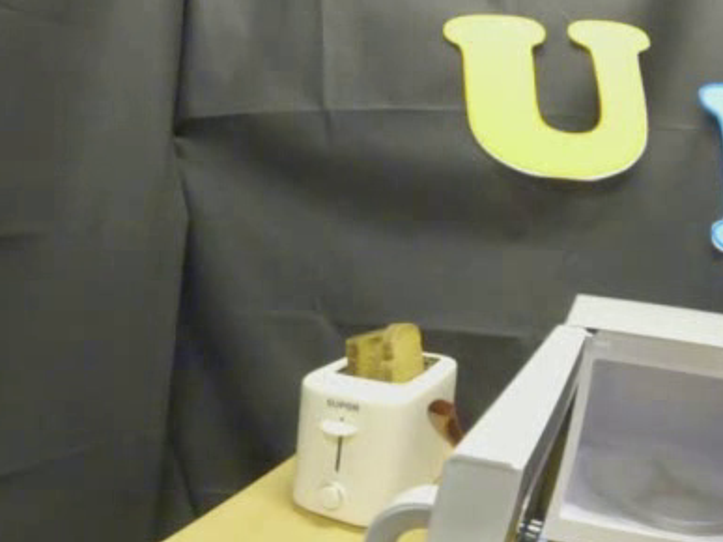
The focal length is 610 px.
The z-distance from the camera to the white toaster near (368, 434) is 60.6 cm.
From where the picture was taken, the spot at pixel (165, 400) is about 98.3 cm away.
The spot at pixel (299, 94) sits 105.2 cm from the camera.
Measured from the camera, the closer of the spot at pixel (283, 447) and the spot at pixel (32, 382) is the spot at pixel (32, 382).
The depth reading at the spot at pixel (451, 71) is 100.2 cm.
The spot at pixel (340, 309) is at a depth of 103.3 cm.
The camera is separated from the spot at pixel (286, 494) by 67.8 cm.
